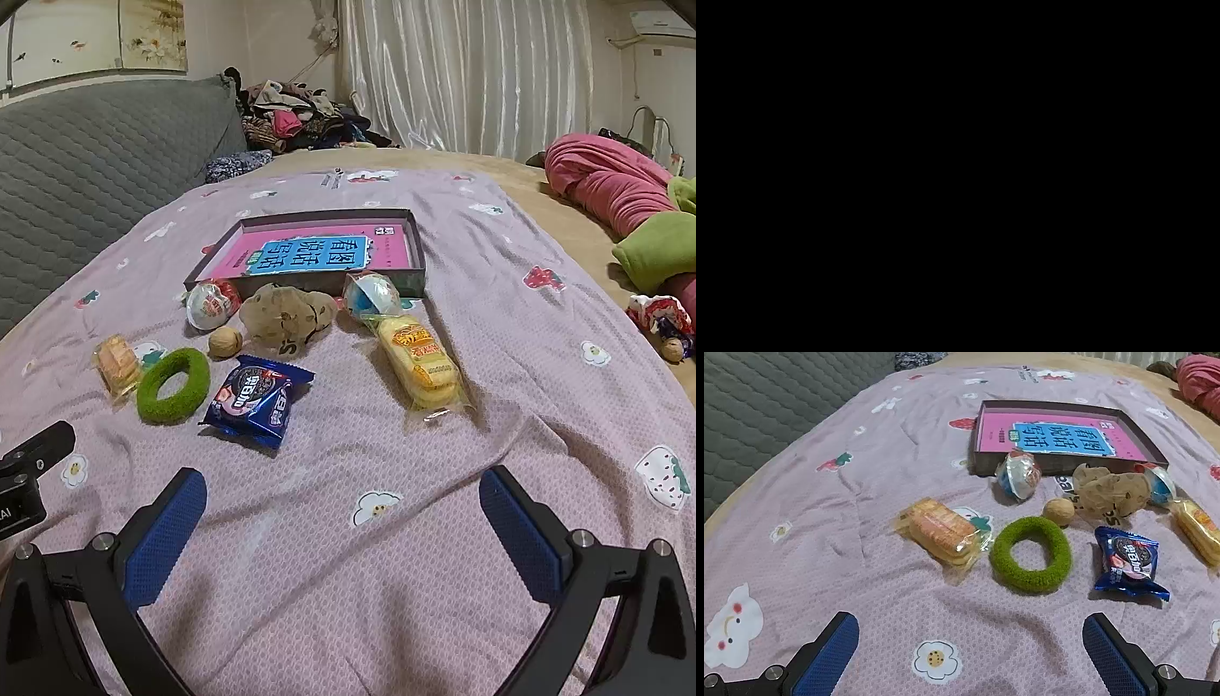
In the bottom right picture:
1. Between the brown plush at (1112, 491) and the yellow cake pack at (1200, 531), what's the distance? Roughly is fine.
around 5 inches
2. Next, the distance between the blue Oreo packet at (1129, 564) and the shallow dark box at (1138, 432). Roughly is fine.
around 14 inches
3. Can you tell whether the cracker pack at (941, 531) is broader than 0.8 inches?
yes
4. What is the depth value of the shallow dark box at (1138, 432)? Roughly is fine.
around 16 inches
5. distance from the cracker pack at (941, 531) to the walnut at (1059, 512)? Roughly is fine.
around 5 inches
